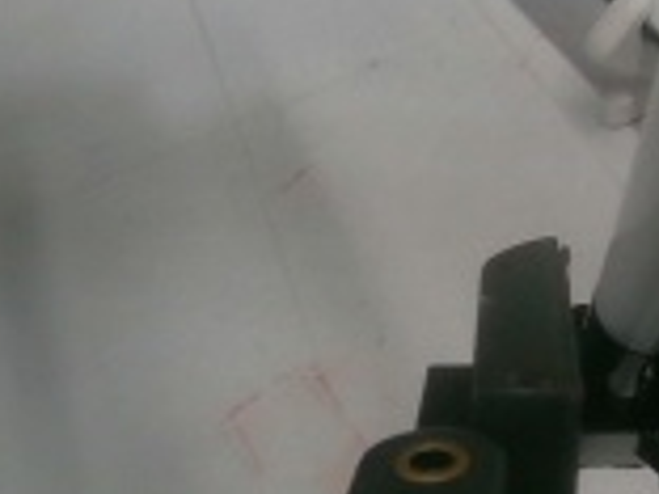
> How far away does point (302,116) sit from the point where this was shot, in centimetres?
31.3 centimetres.
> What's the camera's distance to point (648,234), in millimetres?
74 millimetres.
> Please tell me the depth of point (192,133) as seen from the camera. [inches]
12.9 inches.
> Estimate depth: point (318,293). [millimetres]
256 millimetres.
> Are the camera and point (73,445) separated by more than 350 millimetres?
Nope.
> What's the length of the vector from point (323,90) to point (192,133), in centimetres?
4.6 centimetres.
